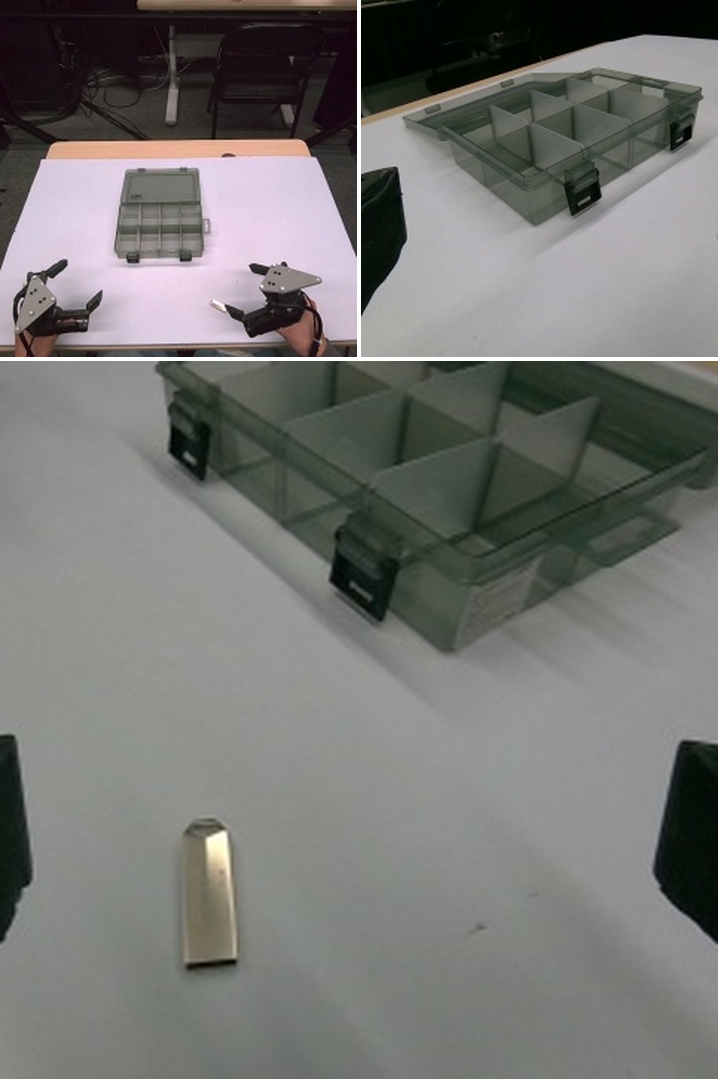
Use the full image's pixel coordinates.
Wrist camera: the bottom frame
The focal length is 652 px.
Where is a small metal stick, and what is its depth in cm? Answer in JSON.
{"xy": [205, 897], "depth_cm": 16.2}
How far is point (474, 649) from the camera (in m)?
0.227
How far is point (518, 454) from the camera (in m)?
0.235
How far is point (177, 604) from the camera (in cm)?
24.0
